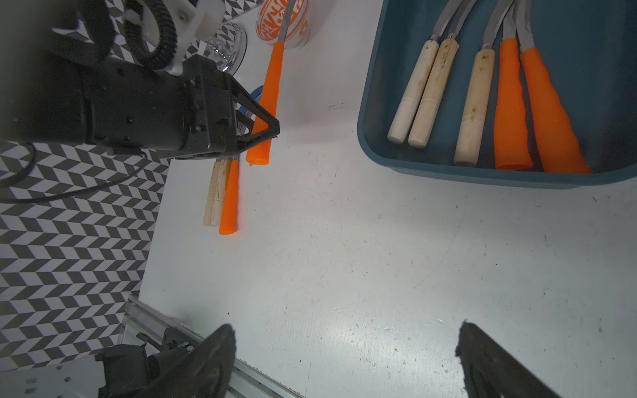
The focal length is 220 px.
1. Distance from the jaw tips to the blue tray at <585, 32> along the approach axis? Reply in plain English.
Only counting the approach direction, the blue tray at <585, 32> is forward of the fingertip plane by 21.6 cm.
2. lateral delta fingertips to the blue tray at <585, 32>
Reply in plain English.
The left/right displacement of the blue tray at <585, 32> relative to the tool tip is 25.6 cm to the right.
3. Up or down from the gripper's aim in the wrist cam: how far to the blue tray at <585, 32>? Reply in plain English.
In the eye-in-hand camera, the up/down gap between the gripper's aim and the blue tray at <585, 32> is 13.3 cm up.
